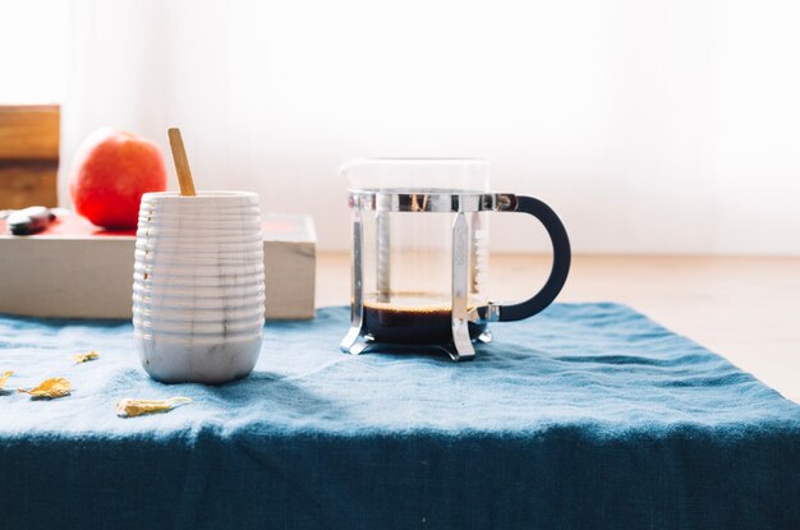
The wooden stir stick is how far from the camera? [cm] 92.3 centimetres.
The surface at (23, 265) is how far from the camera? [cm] 115.5 centimetres.
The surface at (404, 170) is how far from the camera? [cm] 104.5 centimetres.
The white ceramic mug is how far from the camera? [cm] 89.0 centimetres.
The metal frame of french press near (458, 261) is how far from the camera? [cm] 98.4 centimetres.
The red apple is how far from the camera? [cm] 123.9 centimetres.
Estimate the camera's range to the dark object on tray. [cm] 117.9 centimetres.
